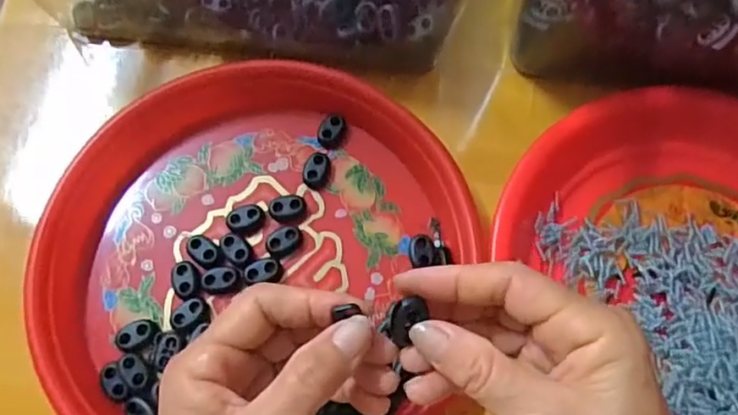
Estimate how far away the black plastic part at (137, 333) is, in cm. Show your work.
Opposite edges: (118, 349), (156, 322)
Real size ≈ 2.5 cm
Apparent size = √((156 − 118)² + (349 − 322)²) = 47 px
Focal length ≈ 600 px
Depth = focal length × real size ÷ apparent size = 600 × 2.5 ÷ 47 = 31.9 cm
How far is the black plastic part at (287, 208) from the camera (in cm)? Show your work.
Opposite edges: (268, 209), (307, 209)
Real size ≈ 2.3 cm
Apparent size = 307 − 268 = 39 px
Depth = focal length × real size ÷ apparent size = 600 × 2.3 ÷ 39 = 35.4 cm
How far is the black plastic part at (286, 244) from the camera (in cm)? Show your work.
Opposite edges: (265, 242), (302, 242)
Real size ≈ 2.1 cm
Apparent size = 302 − 265 = 37 px
Depth = focal length × real size ÷ apparent size = 600 × 2.1 ÷ 37 = 34.1 cm
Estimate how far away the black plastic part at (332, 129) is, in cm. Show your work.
Opposite edges: (332, 113), (332, 149)
Real size ≈ 2.2 cm
Apparent size = 149 − 113 = 36 px
Depth = focal length × real size ÷ apparent size = 600 × 2.2 ÷ 36 = 36.7 cm
